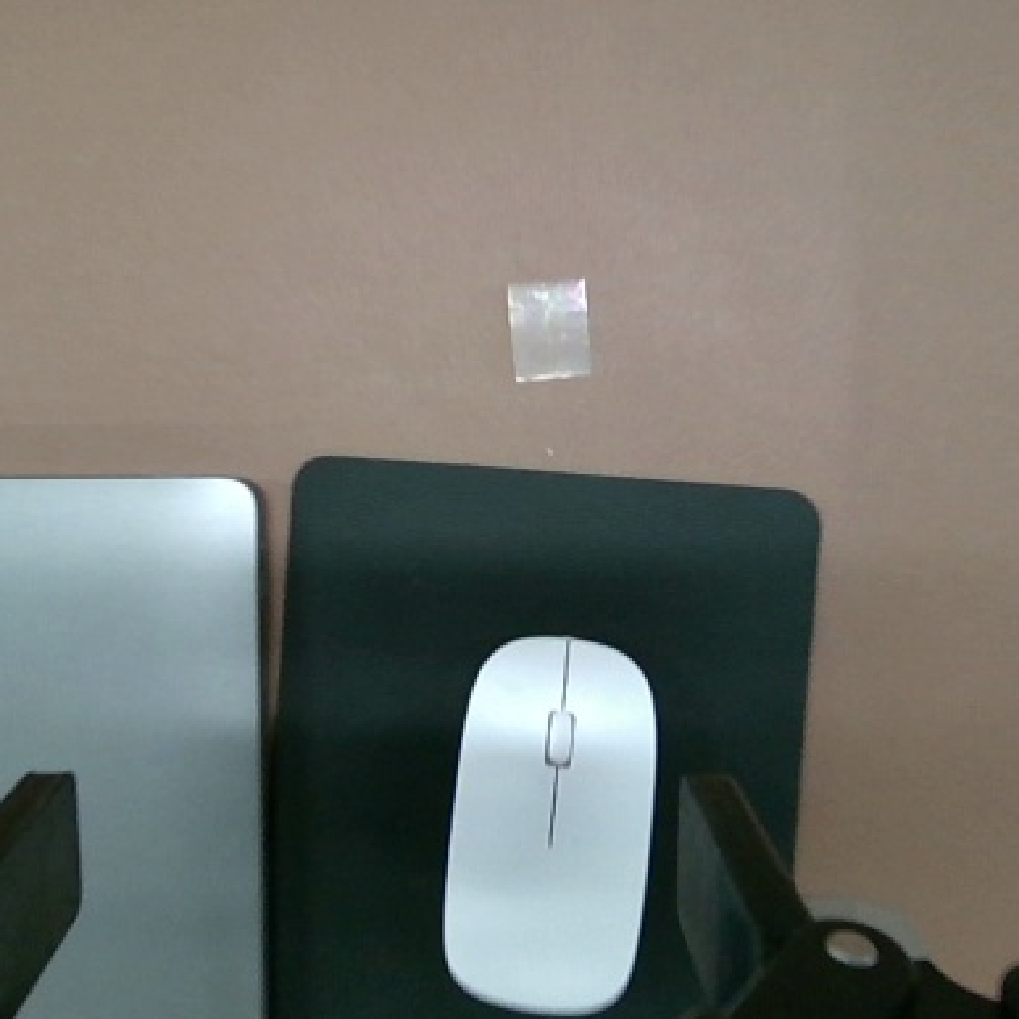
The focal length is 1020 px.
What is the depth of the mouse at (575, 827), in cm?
31.1
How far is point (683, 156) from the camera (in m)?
0.312
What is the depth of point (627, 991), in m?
0.311
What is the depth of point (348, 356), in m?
0.320
